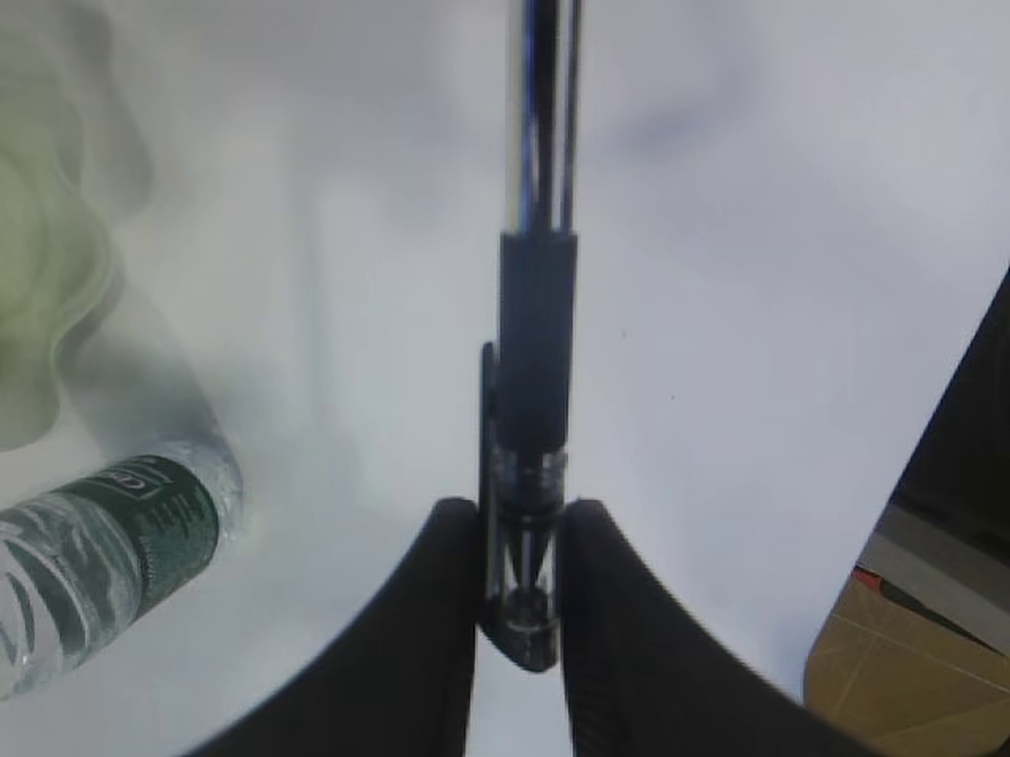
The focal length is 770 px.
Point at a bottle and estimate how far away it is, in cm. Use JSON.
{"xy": [100, 548], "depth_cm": 27.3}
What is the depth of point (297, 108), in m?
0.331
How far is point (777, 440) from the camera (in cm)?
32.4
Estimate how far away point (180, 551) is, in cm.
30.9
